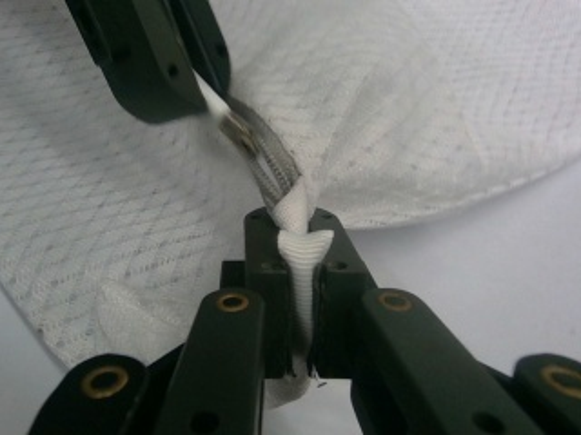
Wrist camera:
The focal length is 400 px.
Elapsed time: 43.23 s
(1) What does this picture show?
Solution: Two dark grippers are handling a zipper on white mesh fabric, one pinching the tape at its end and the other holding its pull.
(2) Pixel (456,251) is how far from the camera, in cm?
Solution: About 15.5 cm.
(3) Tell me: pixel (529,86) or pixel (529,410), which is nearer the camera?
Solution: Pixel (529,410).
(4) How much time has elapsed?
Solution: 43.23 s
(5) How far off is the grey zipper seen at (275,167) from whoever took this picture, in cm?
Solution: About 8.7 cm.
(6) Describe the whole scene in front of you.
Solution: A piece of white mesh fabric with a zipper lies on a plain white surface. Dark gripper fingers with brass-coloured rings at their joints reach in from the bottom and pinch a strip of white fabric tape at the end of the zipper. Another dark gripper comes in from the upper left and holds the zipper's pull.
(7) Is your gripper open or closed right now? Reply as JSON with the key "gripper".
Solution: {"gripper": "closed"}
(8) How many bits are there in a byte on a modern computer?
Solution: Eight bits
